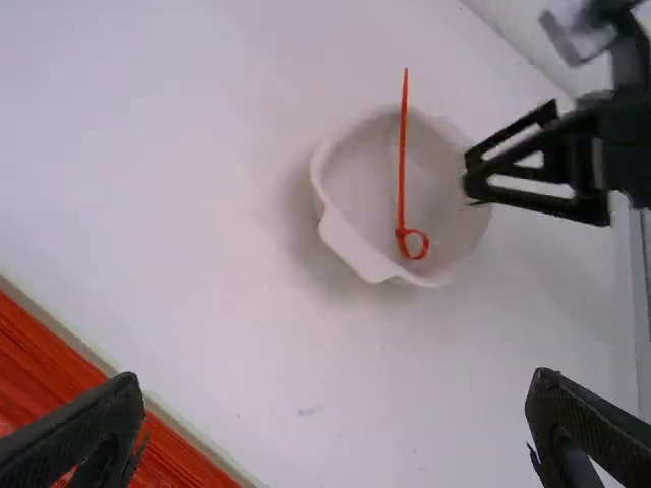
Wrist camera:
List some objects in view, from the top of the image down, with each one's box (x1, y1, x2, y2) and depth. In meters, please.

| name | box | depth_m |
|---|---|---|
| red plastic stick | [395, 68, 430, 260] | 0.349 |
| white bowl | [310, 107, 491, 288] | 0.364 |

